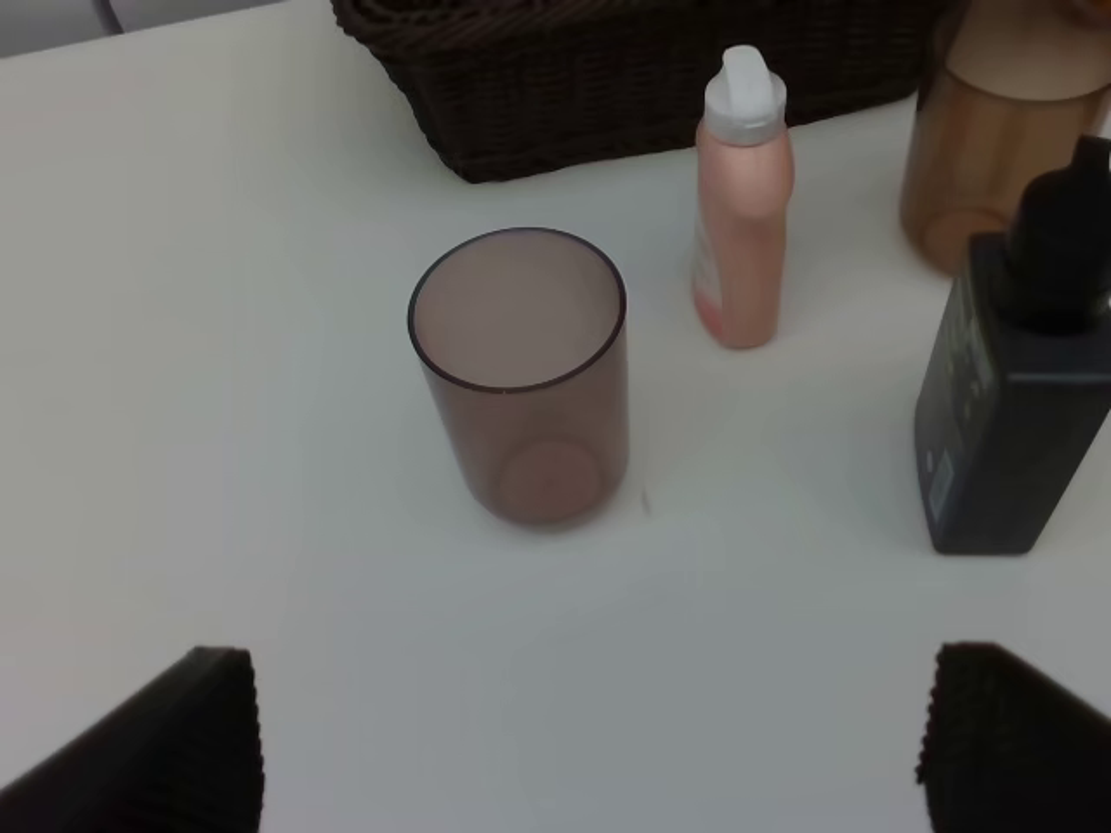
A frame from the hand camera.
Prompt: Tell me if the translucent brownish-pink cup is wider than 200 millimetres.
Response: no

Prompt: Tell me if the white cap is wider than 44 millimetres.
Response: no

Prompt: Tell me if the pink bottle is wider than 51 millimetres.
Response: no

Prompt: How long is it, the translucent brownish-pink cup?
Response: 112 millimetres

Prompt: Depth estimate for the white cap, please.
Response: 364 millimetres

